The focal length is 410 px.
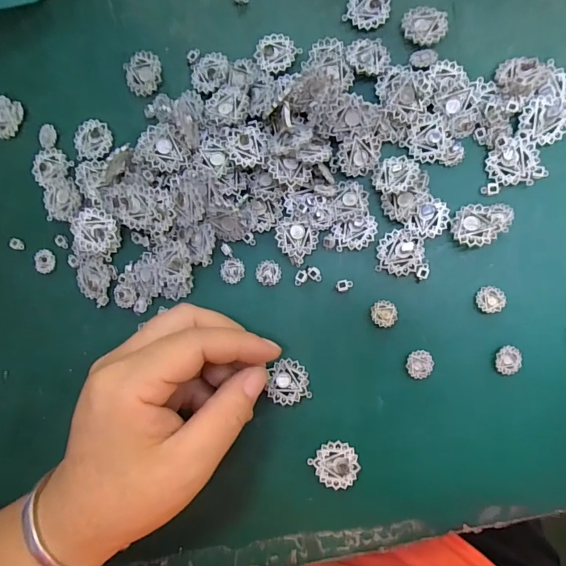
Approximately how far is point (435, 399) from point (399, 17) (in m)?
0.203

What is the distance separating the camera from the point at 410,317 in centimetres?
21.1

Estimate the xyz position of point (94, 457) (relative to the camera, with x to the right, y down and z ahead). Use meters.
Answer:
(-0.075, 0.069, 0.159)

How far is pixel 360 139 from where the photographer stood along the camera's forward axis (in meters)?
0.210

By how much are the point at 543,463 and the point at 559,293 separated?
8.4 centimetres

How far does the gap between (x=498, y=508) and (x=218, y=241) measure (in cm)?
19.8

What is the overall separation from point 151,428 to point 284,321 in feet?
0.290

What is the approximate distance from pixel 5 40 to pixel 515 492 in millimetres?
387

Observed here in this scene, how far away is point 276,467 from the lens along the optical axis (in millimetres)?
217

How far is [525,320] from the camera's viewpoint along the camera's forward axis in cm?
20.4

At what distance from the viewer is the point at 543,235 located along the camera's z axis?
0.205 meters

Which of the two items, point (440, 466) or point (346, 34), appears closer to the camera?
point (440, 466)

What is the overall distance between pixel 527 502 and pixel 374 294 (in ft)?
0.413

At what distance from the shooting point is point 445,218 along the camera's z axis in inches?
8.28

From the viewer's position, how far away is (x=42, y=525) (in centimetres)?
16.8

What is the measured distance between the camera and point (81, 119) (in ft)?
0.801

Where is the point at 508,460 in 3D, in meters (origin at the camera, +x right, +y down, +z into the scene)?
(0.112, 0.089, 0.200)

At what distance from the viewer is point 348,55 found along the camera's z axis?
0.218m

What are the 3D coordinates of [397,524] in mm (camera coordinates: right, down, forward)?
(59, 125, 206)
